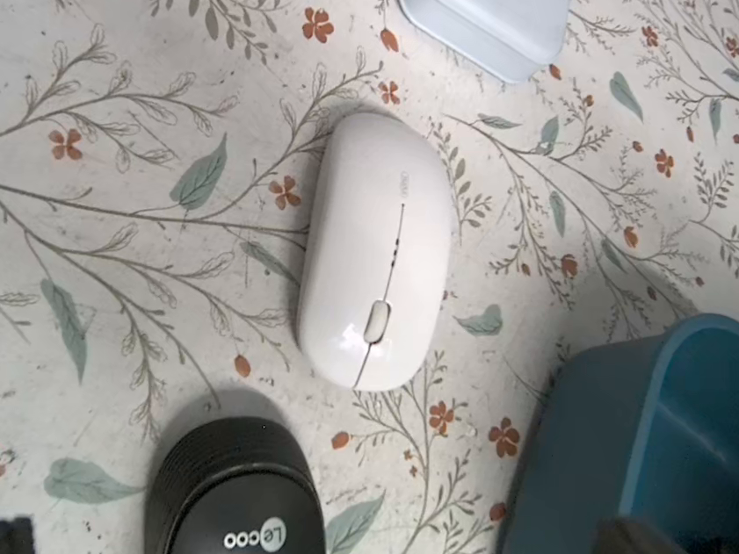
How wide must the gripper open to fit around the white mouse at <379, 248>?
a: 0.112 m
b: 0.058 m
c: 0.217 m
b: 0.058 m
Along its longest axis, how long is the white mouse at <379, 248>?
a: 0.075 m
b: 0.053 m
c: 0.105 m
c: 0.105 m
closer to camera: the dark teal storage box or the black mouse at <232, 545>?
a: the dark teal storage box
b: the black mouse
b: the black mouse
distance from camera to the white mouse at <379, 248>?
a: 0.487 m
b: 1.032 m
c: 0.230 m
c: 0.230 m
